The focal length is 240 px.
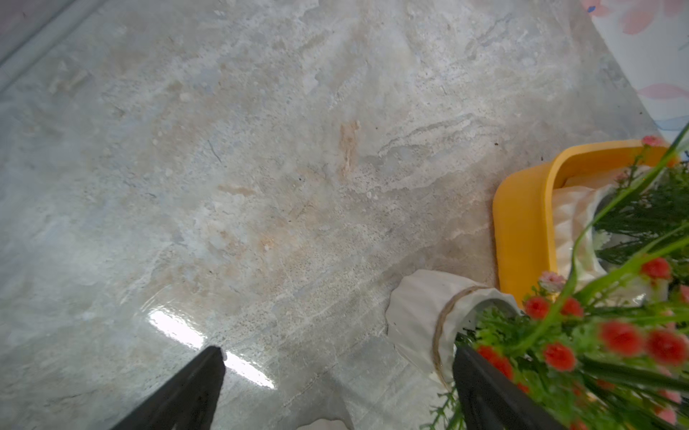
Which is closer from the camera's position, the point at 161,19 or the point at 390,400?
the point at 161,19

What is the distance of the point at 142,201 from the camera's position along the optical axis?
0.585 feet

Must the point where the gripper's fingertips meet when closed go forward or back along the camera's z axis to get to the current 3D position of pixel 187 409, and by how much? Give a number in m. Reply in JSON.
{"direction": "back", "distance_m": 0.023}

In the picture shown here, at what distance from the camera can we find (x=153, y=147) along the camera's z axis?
18.1cm

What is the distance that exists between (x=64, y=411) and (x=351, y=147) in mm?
279

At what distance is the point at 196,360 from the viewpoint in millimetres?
82

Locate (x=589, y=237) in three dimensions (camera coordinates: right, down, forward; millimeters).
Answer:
(219, 15, 211)

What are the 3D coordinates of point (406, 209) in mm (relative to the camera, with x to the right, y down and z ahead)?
(69, -10, 248)

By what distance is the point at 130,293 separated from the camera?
174mm

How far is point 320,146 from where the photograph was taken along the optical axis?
0.221 m

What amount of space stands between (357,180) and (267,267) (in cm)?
11.1

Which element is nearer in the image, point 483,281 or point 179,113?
point 179,113

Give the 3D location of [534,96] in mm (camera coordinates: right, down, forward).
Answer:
(251, -149, 310)

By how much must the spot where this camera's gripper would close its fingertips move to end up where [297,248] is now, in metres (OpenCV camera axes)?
(-0.038, -0.026, 0.117)

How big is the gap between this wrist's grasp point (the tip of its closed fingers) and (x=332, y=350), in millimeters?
140

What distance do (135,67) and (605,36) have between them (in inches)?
23.88

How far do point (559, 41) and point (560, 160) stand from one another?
234mm

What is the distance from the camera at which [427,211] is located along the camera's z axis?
256mm

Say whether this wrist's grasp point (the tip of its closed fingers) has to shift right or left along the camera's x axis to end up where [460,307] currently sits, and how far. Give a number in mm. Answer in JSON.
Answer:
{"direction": "right", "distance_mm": 86}

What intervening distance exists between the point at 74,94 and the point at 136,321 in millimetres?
155

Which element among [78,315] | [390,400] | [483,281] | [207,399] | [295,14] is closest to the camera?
[207,399]

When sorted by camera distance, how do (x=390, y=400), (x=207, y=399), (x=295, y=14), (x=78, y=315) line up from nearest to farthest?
1. (x=207, y=399)
2. (x=78, y=315)
3. (x=295, y=14)
4. (x=390, y=400)

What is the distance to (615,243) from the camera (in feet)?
0.742

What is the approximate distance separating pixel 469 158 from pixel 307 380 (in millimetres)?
273

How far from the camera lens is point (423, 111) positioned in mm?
256

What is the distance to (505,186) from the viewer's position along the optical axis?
0.259 m

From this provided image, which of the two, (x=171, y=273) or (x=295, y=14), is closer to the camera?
(x=171, y=273)
